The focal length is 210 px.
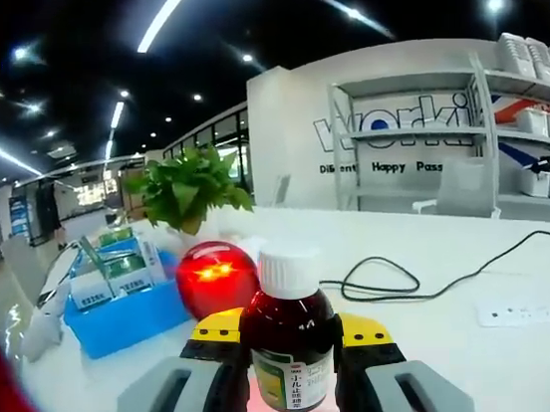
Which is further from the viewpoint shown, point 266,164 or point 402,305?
point 266,164

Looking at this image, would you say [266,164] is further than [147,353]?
Yes

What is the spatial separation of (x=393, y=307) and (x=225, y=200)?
518mm

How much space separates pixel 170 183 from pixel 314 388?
53.6cm

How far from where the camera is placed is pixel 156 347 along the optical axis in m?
0.208

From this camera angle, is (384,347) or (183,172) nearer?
(384,347)

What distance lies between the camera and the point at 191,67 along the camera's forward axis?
265.5 centimetres

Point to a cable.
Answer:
[416,287]

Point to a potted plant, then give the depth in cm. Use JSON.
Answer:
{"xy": [185, 190], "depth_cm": 49.0}

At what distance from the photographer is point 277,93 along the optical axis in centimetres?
280.1

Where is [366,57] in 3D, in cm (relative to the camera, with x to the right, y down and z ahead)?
(107.8, -190.2, 198.5)

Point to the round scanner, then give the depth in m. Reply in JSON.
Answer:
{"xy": [215, 277], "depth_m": 0.183}

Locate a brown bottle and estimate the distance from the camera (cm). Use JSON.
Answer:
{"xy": [290, 349], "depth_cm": 7.7}

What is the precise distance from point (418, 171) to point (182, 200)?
7.579ft

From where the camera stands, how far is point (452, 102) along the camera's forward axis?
1.439 m

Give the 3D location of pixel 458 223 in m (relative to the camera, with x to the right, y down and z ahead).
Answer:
(0.595, 0.053, 0.493)

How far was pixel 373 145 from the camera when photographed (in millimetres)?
2200

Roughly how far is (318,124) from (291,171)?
0.788 m

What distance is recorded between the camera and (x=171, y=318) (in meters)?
0.255

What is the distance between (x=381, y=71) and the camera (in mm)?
1918

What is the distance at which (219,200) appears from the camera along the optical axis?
1.922 feet
